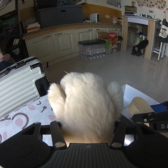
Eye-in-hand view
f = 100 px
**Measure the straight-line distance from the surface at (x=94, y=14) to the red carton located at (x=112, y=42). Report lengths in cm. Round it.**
77 cm.

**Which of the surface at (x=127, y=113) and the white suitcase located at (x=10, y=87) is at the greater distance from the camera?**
The surface at (x=127, y=113).

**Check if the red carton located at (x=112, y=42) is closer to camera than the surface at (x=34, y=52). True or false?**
False.

